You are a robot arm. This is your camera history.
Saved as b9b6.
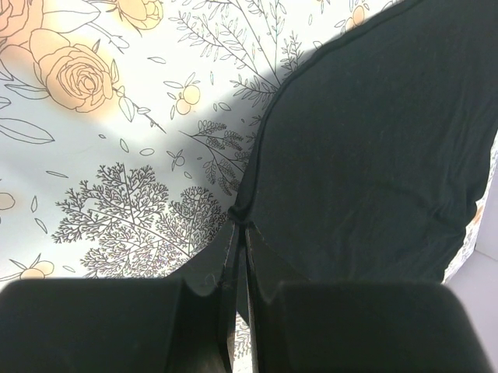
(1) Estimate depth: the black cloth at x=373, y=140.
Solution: approximately 26.5 cm
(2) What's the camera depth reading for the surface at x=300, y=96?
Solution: approximately 19.4 cm
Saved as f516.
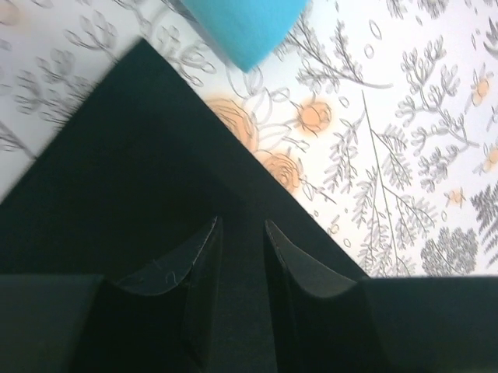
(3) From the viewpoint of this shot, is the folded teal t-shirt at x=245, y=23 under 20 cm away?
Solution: yes
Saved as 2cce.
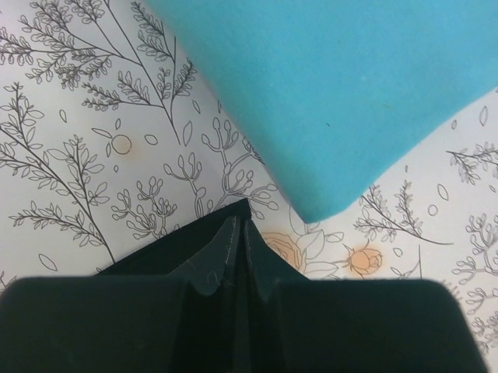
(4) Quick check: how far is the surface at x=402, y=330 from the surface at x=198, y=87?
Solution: approximately 13.2 cm
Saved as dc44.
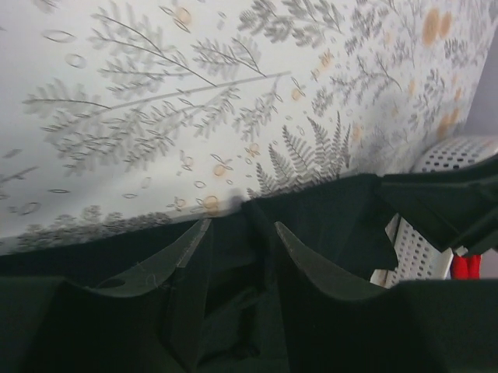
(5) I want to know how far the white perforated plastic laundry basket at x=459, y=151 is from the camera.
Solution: approximately 41.4 cm
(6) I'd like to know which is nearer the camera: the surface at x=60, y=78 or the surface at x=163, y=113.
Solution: the surface at x=60, y=78
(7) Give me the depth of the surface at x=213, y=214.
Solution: approximately 22.6 cm
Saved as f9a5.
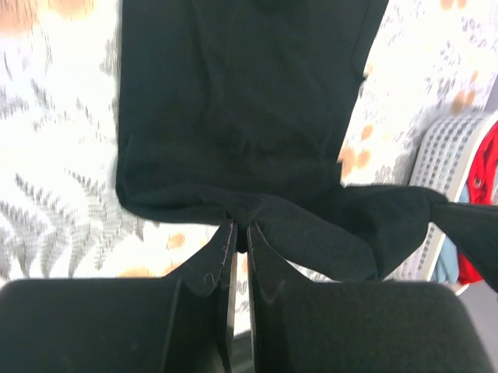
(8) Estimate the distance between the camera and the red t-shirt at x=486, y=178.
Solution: approximately 50.5 cm
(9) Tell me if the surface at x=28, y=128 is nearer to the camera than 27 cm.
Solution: yes
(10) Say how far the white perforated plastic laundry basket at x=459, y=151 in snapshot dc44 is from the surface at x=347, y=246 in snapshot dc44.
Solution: approximately 24.8 cm
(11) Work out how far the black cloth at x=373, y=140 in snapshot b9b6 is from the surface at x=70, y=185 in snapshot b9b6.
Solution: approximately 23.4 cm
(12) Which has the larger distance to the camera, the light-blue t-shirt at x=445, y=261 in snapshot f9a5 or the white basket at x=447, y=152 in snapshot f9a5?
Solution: the light-blue t-shirt
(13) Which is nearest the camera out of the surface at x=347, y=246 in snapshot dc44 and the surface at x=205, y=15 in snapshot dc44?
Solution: the surface at x=205, y=15 in snapshot dc44
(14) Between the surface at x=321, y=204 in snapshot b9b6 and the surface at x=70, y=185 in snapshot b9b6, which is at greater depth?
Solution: the surface at x=321, y=204 in snapshot b9b6
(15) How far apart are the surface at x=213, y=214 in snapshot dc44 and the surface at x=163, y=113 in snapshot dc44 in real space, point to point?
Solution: approximately 8.3 cm
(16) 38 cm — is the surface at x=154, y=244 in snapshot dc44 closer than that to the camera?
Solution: yes
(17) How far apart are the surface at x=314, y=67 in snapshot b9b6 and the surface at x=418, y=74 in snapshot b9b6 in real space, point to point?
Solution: approximately 13.2 cm
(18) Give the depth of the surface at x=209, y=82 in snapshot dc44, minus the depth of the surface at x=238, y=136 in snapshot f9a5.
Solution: -10.9 cm
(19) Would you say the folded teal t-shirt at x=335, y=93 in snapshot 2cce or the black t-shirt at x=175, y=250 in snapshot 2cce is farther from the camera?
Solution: the black t-shirt
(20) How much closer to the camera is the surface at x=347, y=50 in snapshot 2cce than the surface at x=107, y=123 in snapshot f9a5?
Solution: 11.7 cm
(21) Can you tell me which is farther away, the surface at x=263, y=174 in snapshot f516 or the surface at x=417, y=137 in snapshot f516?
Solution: the surface at x=417, y=137 in snapshot f516
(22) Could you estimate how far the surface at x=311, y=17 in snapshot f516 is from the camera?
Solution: approximately 15.1 cm
